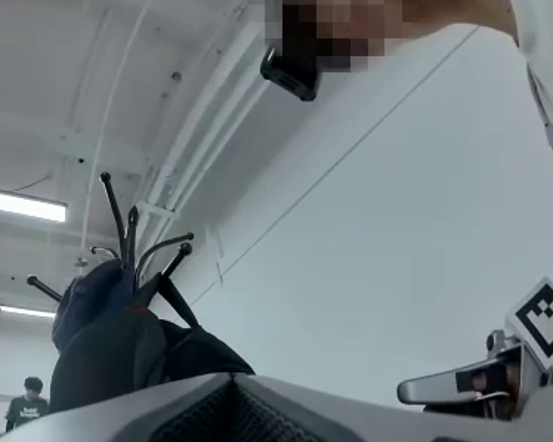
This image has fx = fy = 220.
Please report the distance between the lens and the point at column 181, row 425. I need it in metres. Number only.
0.051
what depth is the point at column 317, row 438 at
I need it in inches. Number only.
1.9
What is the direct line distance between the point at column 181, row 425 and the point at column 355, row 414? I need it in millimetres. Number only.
60
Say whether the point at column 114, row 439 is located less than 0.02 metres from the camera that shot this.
No.
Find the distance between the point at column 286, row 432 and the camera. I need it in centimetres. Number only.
5.7
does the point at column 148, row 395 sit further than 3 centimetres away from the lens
Yes.
